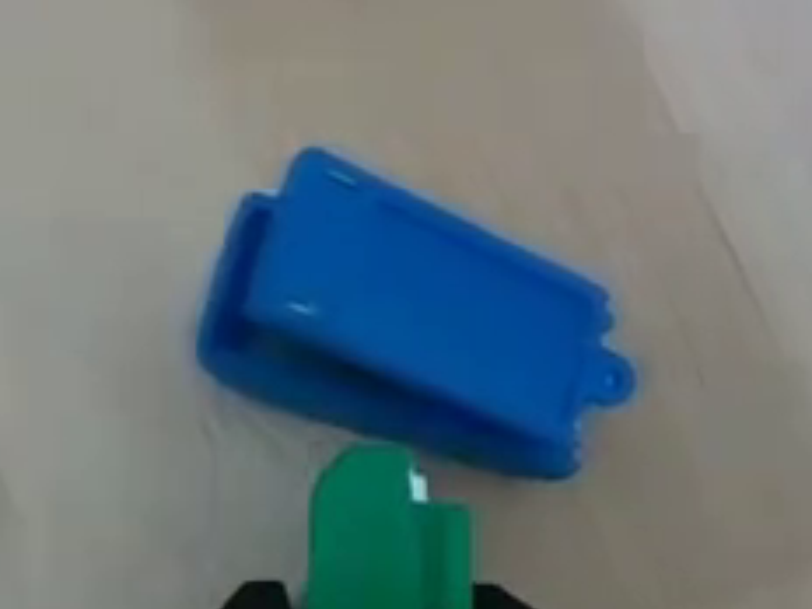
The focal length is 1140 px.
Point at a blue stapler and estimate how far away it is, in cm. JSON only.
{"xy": [404, 327], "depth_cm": 9.7}
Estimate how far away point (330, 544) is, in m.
0.099
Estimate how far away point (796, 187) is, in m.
0.123
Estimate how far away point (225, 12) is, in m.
0.127
